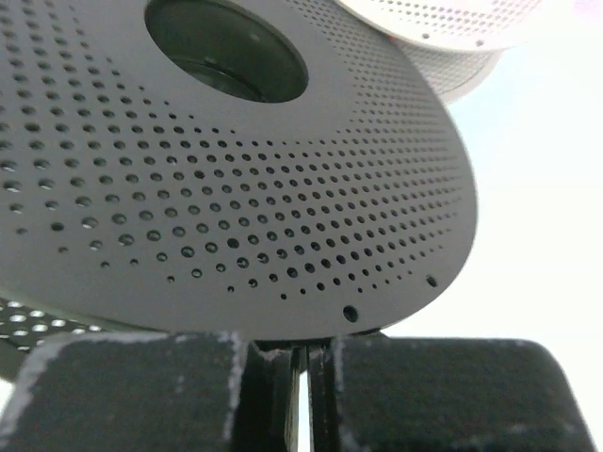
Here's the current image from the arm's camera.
Is the spot at pixel x=38, y=85 farther from the camera than the spot at pixel x=362, y=69, or is it the other way around? Answer: The spot at pixel x=362, y=69.
What's the camera's distance to the spot at pixel x=113, y=224? Measure in m. No need to be exact. Answer: About 0.08 metres.
I'm trying to tell which is farther from the camera, the spot at pixel x=262, y=165 or the spot at pixel x=357, y=157. Answer: The spot at pixel x=357, y=157.
In this picture, how far from the camera is the spot at pixel x=198, y=185? Measure in m. No need to be exact. Answer: About 0.09 metres.
the depth at the spot at pixel x=535, y=337? Measure in m. No need to be exact. Answer: About 0.24 metres.
